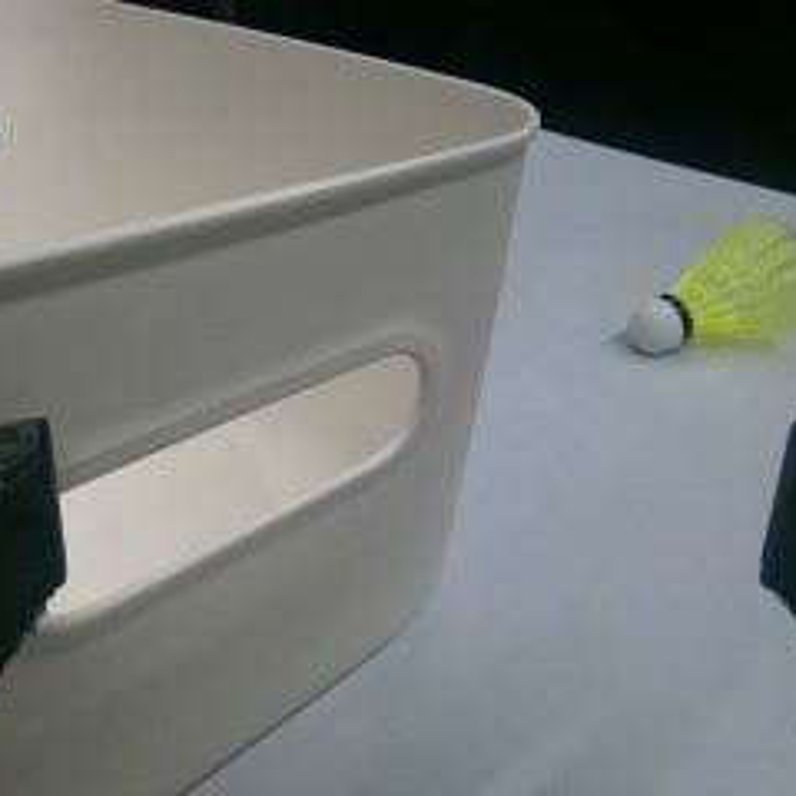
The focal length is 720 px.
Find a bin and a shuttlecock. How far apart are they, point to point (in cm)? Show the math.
Bin: at (144, 363), depth: about 11.0 cm
Shuttlecock: at (734, 290), depth: about 35.8 cm
Gap across the image: about 22.9 cm
Depth gap = 35.8 - 11.0 = 24.8 cm
Total distance = sqrt(gap across the image^2 + depth gap^2) = sqrt(22.9^2 + 24.8^2) = 33.8 cm
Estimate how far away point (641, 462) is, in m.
0.298
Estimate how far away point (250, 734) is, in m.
0.186
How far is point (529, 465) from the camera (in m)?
0.295
